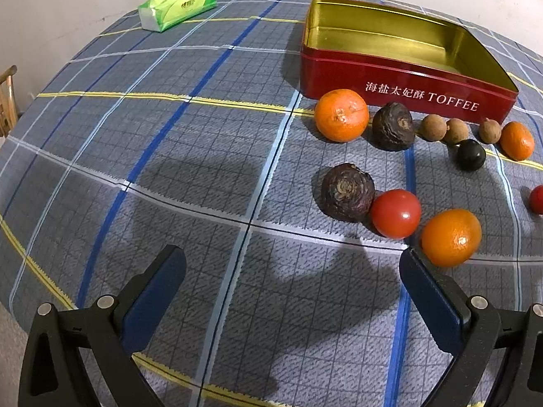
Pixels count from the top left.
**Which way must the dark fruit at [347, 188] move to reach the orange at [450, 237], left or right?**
right

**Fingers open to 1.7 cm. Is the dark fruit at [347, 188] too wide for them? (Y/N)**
Y

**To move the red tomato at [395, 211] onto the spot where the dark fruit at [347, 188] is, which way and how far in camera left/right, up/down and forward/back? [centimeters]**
left: 2.6, then up: 1.2, then forward: 1.3

